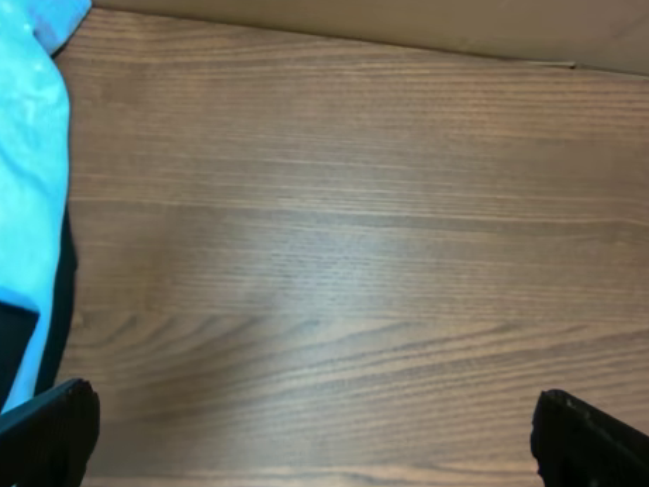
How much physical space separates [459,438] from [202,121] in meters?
0.35

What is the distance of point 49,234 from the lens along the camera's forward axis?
1.113 ft

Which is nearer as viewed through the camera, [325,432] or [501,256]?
[325,432]

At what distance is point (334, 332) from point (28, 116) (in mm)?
293

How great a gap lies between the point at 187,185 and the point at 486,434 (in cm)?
33.7

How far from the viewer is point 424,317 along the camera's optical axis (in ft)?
1.33

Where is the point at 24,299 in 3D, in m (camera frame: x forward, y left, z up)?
(0.329, 0.220, -0.041)

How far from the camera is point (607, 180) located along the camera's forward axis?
0.46m

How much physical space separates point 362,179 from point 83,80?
249mm

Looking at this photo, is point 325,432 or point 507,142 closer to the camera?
point 325,432

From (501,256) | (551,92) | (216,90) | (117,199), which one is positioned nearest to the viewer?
(117,199)

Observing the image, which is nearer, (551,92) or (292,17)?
(292,17)

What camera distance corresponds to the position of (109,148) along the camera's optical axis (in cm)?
37.3

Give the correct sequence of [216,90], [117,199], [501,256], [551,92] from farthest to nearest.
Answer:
1. [551,92]
2. [501,256]
3. [216,90]
4. [117,199]

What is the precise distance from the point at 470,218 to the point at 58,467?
395 mm

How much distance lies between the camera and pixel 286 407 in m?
0.37

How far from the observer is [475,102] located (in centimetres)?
44.2

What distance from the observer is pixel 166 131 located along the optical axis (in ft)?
1.26

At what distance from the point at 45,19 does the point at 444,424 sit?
462 millimetres

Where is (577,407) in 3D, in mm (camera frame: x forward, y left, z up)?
(83, -46, -30)

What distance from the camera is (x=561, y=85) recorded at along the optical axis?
0.46 m

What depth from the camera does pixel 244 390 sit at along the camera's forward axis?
36.9 centimetres

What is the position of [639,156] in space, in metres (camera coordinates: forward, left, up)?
(0.470, -0.324, 0.089)
